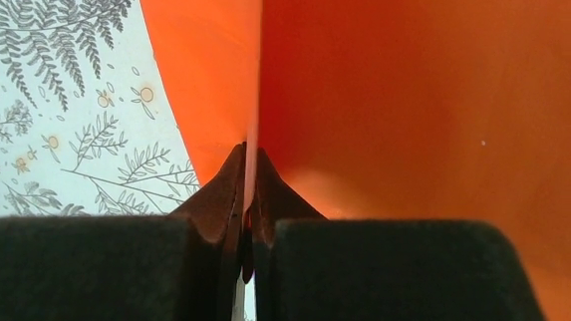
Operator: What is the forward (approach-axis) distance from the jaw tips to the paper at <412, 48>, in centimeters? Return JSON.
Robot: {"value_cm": 2.8}
